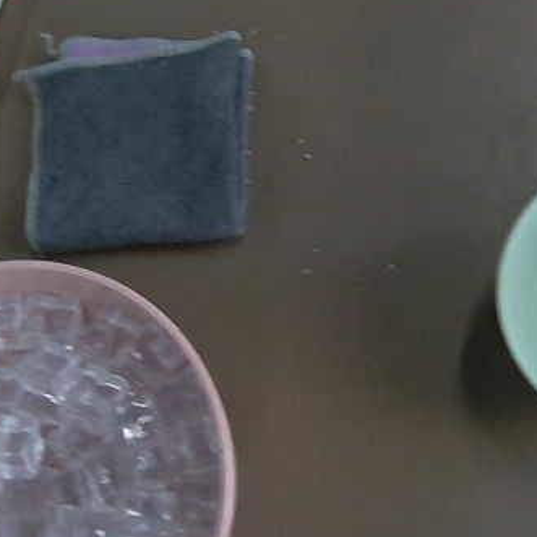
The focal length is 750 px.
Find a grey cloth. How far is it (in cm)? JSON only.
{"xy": [141, 117], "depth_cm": 43.1}
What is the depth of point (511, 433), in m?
0.381
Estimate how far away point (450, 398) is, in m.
0.388
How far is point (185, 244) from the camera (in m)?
0.422
